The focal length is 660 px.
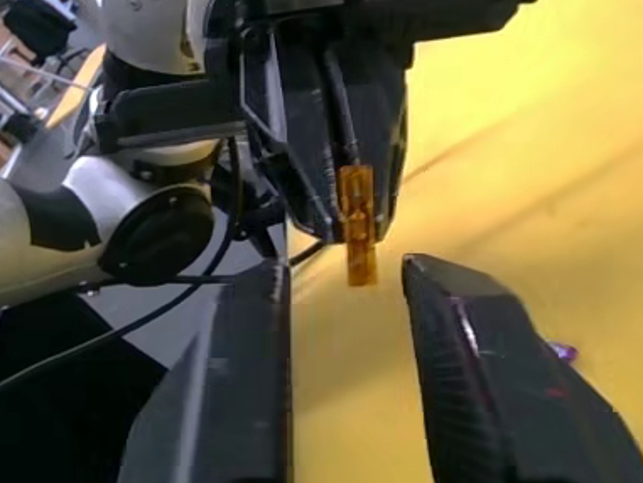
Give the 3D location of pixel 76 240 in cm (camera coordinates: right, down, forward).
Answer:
(-12.5, 0.0, 33.4)

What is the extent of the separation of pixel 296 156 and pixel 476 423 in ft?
0.266

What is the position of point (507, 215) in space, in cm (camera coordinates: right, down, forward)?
(10.0, -1.4, 36.2)

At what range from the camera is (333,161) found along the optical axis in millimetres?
132

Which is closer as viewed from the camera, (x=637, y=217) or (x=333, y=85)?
(x=333, y=85)

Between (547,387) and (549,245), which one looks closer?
(547,387)

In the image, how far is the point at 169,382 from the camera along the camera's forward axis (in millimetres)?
70

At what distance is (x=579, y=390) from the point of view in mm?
67

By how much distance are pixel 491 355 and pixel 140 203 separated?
0.977 feet

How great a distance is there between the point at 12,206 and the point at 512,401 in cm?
29.9

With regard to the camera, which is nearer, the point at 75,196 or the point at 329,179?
the point at 329,179

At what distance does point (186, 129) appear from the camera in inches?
7.44

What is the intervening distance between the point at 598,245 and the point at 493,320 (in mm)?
262

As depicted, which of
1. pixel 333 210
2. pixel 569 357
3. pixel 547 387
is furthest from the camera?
pixel 569 357

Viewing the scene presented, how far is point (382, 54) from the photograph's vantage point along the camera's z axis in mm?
160

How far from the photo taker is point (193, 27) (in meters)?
0.192

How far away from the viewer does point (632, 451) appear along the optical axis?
2.50 inches

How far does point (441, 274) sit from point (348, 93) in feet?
0.236

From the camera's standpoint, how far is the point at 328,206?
126 millimetres

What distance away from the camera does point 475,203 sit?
38.5cm

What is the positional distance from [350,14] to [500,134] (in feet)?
0.887

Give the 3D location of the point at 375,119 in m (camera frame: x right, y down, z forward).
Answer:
(0.011, -0.026, 0.141)

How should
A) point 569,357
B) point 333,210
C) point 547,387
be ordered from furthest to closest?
point 569,357 > point 333,210 > point 547,387
